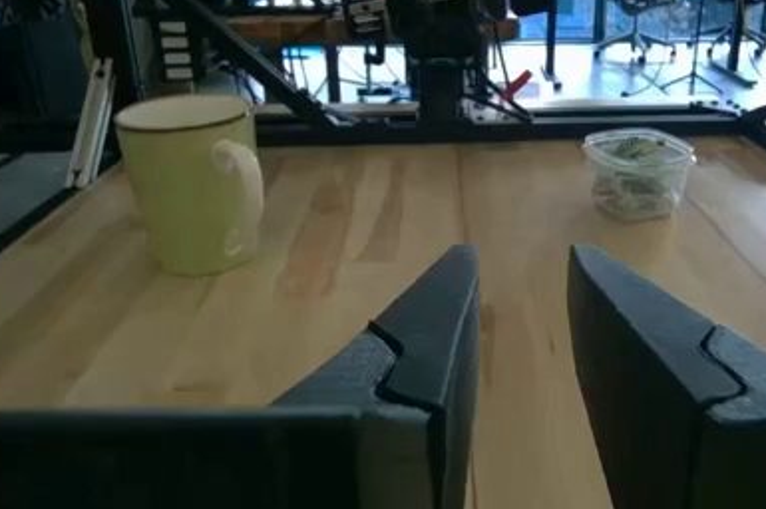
(1) Which thirds line would the yellowish mug @ (186,134) have to cross the centre of the frame to reach: left or right?
Solution: right
(2) Does moving the yellowish mug @ (186,134) to the image centre require decreasing its x-coordinate?
Solution: no
